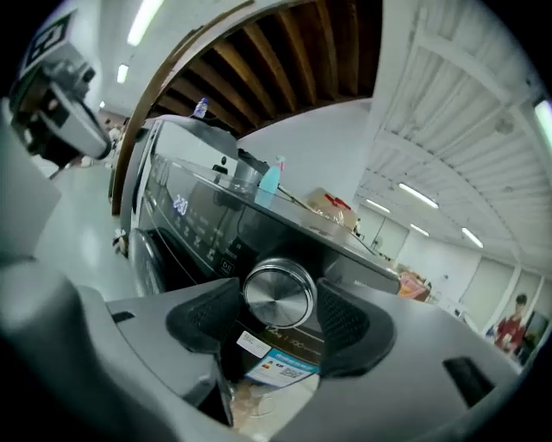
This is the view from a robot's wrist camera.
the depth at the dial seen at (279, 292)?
0.098 meters

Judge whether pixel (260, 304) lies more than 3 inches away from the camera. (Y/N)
Y

